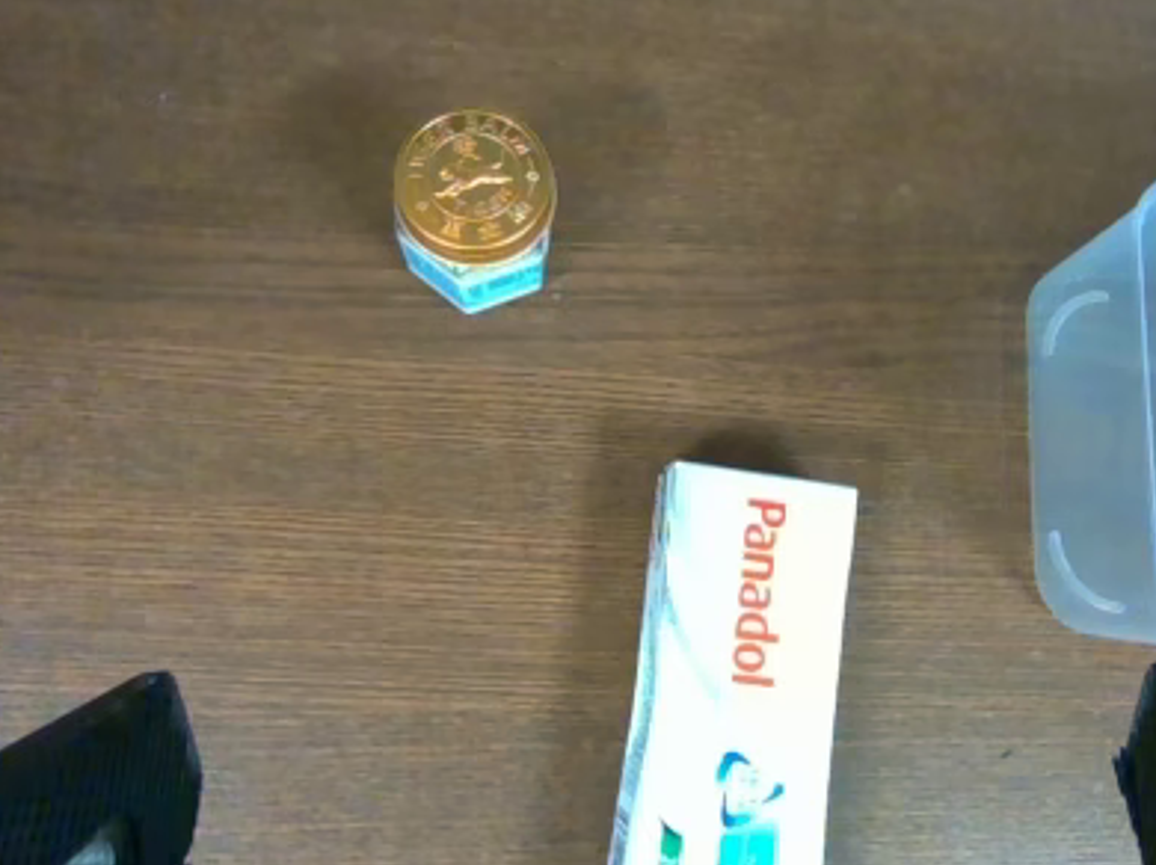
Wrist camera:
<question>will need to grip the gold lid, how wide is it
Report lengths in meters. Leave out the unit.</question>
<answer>0.039</answer>
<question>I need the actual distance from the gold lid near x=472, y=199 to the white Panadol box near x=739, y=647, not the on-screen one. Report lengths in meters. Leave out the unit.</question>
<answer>0.130</answer>
